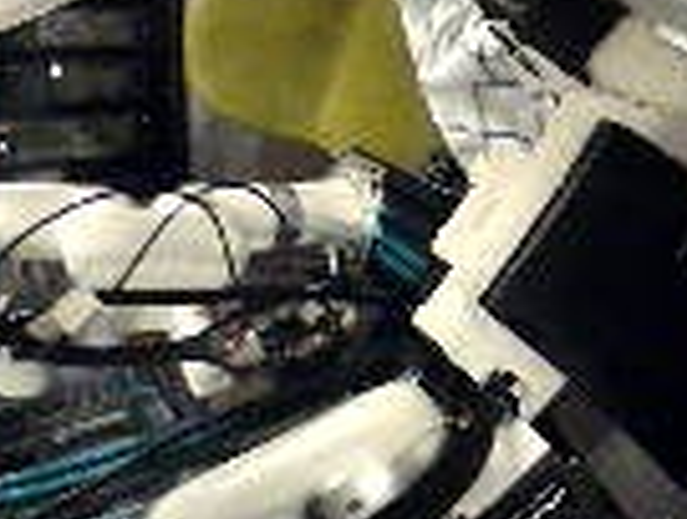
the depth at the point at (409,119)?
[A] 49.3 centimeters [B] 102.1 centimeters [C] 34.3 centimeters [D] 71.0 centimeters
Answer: B
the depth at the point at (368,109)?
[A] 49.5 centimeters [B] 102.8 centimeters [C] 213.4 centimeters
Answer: B
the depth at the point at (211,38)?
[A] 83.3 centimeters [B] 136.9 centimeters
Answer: A
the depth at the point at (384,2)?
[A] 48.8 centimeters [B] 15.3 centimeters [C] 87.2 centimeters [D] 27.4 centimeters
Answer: C
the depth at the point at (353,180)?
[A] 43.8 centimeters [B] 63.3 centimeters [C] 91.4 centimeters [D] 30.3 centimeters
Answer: B
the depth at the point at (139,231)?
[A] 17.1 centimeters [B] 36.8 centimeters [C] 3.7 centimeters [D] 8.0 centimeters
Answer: B
